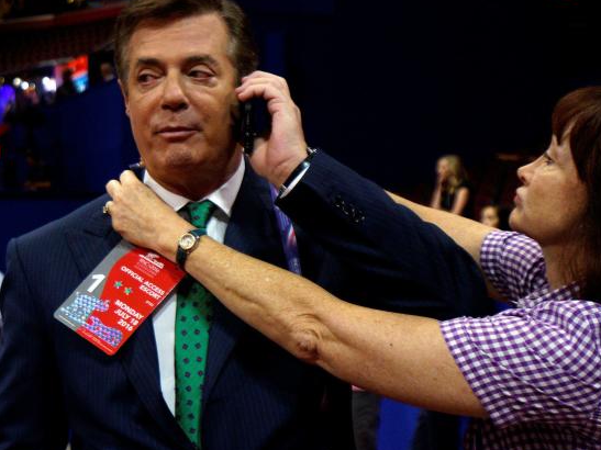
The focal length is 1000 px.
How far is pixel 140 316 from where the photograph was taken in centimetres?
129

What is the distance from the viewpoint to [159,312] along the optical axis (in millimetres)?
1338

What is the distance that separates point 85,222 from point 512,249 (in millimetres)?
653

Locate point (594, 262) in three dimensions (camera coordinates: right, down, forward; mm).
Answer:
(346, 46, 1251)

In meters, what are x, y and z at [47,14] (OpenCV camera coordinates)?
(-5.54, -4.65, 21.55)

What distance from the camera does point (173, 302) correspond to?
53.1 inches

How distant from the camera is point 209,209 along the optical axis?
4.69 feet

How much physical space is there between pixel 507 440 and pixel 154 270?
494 millimetres

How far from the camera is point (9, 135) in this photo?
14446 mm

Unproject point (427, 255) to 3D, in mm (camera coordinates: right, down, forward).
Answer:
(165, 40, 1354)

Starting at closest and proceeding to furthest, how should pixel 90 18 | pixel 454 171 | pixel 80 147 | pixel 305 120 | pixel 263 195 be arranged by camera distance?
1. pixel 263 195
2. pixel 454 171
3. pixel 305 120
4. pixel 80 147
5. pixel 90 18

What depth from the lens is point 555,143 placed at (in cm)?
137

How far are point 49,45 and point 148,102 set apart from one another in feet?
69.7

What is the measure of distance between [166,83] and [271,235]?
26cm

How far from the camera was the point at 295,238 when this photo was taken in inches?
55.4

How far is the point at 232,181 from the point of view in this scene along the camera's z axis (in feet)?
4.76

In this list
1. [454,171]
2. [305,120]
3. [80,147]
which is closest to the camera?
[454,171]

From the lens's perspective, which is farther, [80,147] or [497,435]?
[80,147]

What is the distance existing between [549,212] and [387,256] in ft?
0.70

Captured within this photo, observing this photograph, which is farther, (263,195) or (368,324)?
(263,195)

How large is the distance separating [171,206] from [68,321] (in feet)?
0.75

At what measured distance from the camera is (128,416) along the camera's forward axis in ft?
4.19

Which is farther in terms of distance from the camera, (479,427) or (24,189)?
(24,189)
